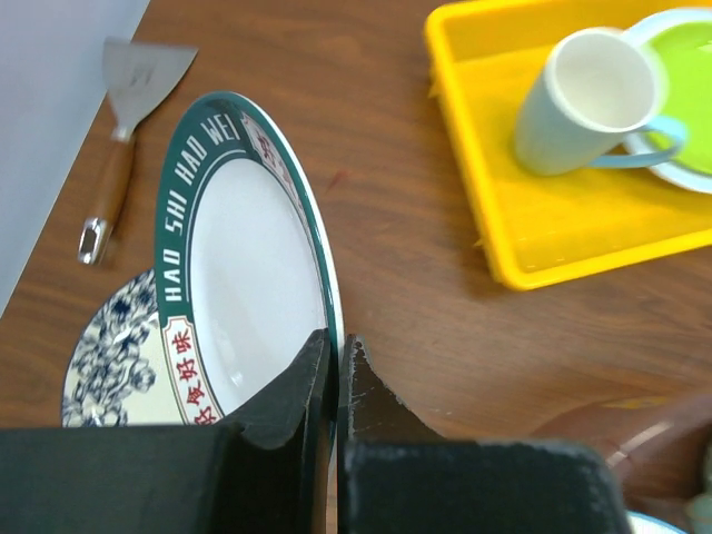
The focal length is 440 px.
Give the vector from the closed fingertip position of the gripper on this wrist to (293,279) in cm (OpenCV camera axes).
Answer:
(-2.3, -2.0, 4.8)

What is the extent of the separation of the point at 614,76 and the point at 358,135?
0.209 metres

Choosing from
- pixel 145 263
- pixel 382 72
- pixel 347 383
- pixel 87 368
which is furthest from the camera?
pixel 382 72

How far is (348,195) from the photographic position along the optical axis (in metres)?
0.390

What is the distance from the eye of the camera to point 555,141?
13.00 inches

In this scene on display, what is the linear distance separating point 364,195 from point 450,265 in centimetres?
9.8

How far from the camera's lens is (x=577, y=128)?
0.987 ft

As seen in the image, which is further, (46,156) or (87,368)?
(46,156)

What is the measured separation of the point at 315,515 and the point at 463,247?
1.089ft

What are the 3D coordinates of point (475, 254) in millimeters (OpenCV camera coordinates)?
(99, -14, 383)

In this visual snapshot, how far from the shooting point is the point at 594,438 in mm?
216

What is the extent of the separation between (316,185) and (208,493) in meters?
0.371

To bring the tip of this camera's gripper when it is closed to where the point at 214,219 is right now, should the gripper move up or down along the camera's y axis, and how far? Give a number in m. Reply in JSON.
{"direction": "up", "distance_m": 0.054}

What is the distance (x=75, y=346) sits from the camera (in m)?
0.356

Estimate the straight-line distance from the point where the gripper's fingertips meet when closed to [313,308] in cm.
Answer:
3.9

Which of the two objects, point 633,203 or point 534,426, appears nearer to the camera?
point 534,426

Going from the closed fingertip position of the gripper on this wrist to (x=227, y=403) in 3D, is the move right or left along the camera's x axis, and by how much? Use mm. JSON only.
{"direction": "left", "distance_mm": 70}

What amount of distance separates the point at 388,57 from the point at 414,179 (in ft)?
0.423

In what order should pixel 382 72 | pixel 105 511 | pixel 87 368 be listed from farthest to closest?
1. pixel 382 72
2. pixel 87 368
3. pixel 105 511

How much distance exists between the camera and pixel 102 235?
1.167 ft

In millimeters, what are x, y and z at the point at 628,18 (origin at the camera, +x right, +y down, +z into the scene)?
(249, -237, 402)

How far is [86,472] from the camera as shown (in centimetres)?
3.1

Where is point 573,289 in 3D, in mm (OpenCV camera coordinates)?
(185, 17, 380)

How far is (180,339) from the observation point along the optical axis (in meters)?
0.271

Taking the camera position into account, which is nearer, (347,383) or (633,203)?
(347,383)

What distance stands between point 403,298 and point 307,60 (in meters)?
0.247

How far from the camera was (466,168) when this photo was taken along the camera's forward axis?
0.342 metres
